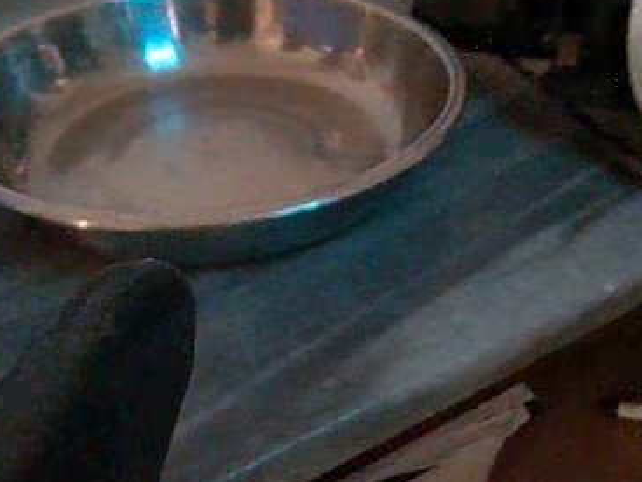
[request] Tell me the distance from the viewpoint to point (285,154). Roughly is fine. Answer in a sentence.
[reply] Its depth is about 240 millimetres.
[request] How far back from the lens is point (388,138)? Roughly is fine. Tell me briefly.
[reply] Roughly 239 millimetres from the viewpoint.
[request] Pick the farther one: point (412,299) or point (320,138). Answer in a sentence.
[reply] Point (320,138) is the farther one.
